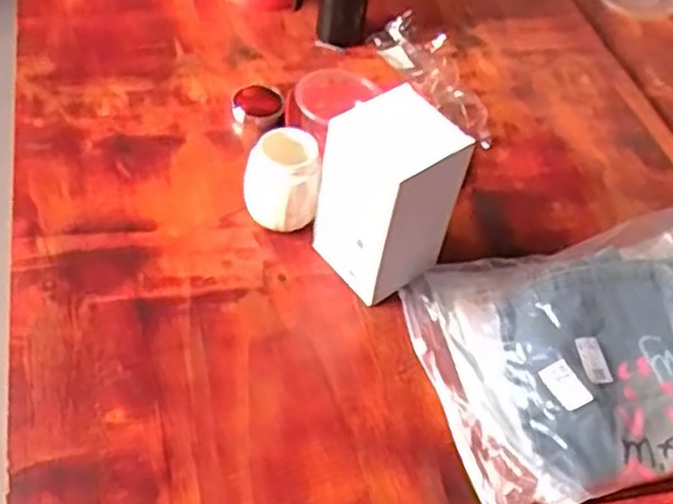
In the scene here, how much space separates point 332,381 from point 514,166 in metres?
0.43

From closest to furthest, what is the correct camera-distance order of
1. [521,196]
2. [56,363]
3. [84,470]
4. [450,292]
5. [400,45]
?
[84,470]
[56,363]
[450,292]
[521,196]
[400,45]

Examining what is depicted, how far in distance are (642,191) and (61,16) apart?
889 mm

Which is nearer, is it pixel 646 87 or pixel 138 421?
pixel 138 421

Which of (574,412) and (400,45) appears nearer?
(574,412)

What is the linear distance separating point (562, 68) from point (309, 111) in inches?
18.40

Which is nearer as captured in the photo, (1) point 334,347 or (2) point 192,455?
(2) point 192,455

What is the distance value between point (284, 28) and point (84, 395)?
0.70 meters

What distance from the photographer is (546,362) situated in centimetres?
81.6

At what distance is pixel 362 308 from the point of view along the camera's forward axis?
2.939 feet

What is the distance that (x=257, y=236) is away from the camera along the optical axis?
94.9 centimetres

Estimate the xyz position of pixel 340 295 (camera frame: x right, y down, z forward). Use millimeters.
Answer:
(3, 49, 903)

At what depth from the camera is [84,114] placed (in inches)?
41.69

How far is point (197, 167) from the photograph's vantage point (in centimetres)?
102.3

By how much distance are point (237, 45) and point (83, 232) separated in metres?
0.41

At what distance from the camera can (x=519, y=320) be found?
2.804 feet

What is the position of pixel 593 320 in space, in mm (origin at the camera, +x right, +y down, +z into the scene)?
(274, 73, 862)

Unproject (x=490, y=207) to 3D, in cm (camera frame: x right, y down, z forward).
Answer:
(19.6, -5.7, 102.9)

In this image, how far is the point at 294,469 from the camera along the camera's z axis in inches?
29.90

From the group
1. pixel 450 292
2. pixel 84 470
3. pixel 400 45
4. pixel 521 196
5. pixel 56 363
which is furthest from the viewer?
pixel 400 45

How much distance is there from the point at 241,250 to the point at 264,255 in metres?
0.03

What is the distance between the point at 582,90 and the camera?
122.8 cm

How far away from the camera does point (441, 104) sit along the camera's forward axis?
42.63 inches
